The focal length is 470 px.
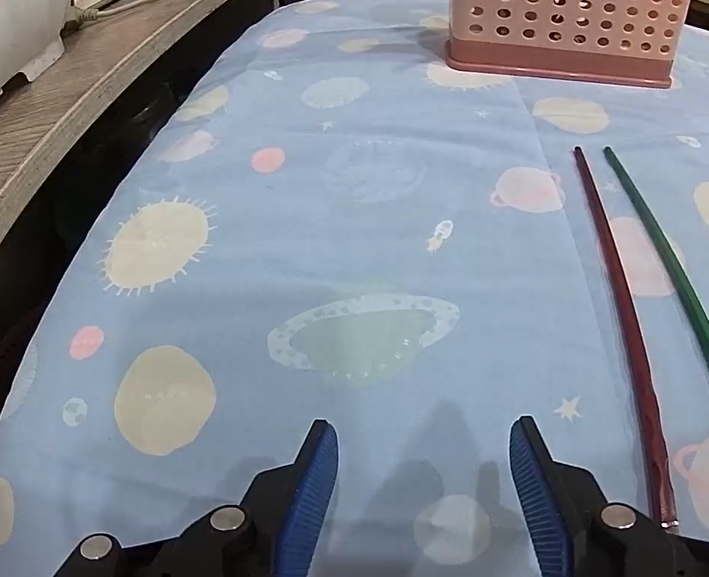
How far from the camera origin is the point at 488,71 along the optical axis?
302 mm

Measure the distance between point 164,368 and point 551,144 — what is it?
23.1cm

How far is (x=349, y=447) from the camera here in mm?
153

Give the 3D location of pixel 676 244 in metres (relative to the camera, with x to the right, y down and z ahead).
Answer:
(0.155, -0.023, 0.186)

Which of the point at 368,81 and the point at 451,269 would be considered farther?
the point at 368,81

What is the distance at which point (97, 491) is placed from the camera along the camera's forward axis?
151 mm

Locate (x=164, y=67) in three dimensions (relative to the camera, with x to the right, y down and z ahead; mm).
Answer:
(-215, -240, 439)

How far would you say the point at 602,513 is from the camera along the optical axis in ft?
0.225

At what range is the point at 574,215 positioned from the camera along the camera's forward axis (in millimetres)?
205

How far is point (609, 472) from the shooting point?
13.2cm

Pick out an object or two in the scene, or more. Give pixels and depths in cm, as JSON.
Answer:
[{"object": "perforated pink plastic utensil caddy", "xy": [563, 5], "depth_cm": 25.3}, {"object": "table", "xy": [344, 239], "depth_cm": 21.2}]

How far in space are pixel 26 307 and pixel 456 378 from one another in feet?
1.744

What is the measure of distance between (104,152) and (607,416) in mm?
540

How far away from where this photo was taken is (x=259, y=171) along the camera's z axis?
0.253 meters

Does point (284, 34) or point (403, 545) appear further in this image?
point (284, 34)

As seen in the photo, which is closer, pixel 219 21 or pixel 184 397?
pixel 184 397

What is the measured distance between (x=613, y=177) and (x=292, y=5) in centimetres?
42.4

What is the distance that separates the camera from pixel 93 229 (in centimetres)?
25.0
